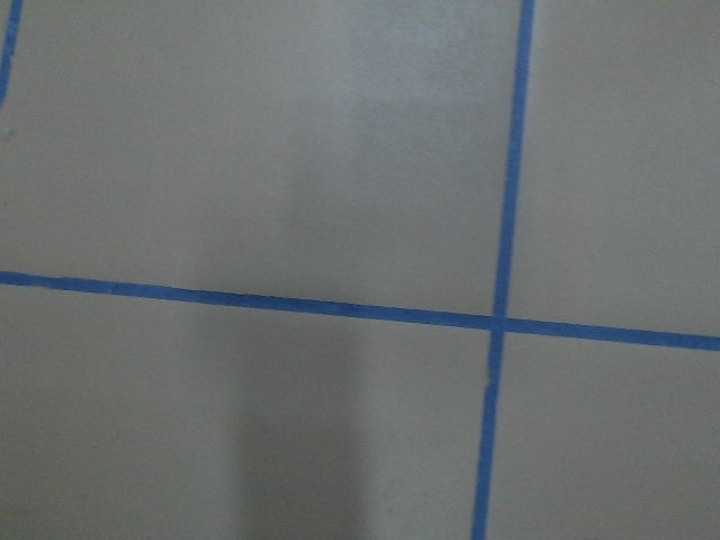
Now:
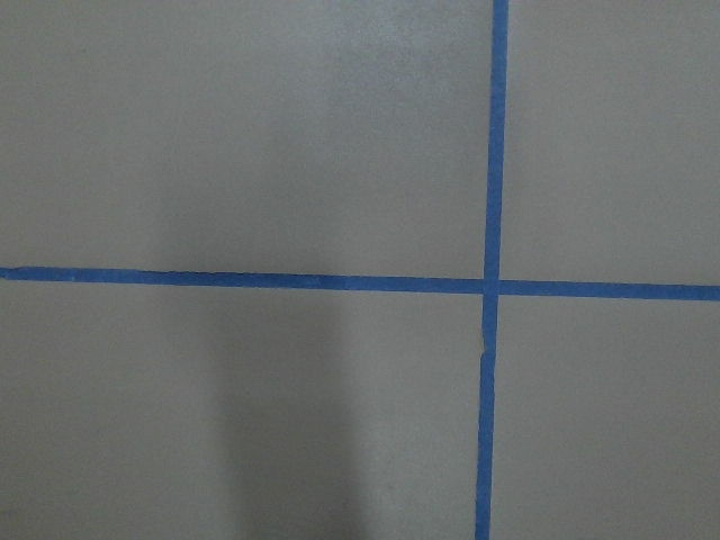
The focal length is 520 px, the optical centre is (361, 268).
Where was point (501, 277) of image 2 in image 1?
[508, 315]
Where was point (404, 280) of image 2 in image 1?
[418, 313]
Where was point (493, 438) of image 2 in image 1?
[493, 469]
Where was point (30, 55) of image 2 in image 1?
[94, 86]
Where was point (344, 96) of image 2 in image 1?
[374, 142]
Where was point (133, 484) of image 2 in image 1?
[147, 489]
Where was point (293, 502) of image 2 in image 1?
[298, 518]
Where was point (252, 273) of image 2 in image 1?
[277, 297]
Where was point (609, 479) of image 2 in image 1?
[601, 517]
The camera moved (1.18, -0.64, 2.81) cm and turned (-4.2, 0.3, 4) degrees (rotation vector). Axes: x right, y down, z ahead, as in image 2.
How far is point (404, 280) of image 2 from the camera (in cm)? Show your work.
In image 1: (418, 313)
Lens distortion: small
With the camera's turn undone = (418, 313) rotated by (4.2, -0.3, -4) degrees = (417, 271)
Shift in x = 417 - 404 = 13 px
Pixels from centre = 417 - 361 = 56 px
Depth = (focal length * move right - pixels from centre * move ahead) / shift = (520 * 1.18 - 56 * 2.81) / 13 = (613.6 - 157.36) / 13 = 456.24 / 13 = 35.1 cm
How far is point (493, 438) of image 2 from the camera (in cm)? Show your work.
In image 1: (493, 469)
Lens distortion: small
With the camera's turn undone = (493, 469) rotated by (4.2, -0.3, -4) degrees = (499, 417)
Shift in y = 417 - 438 = -21 px
Pixels from centre = 417 - 268 = 149 px
Depth = (focal length * move down - pixels from centre * move ahead) / shift = (520 * (-0.64) - 149 * 2.81) / (-21) = (-332.8 - 418.69) / (-21) = -751.49 / (-21) = 35.8 cm
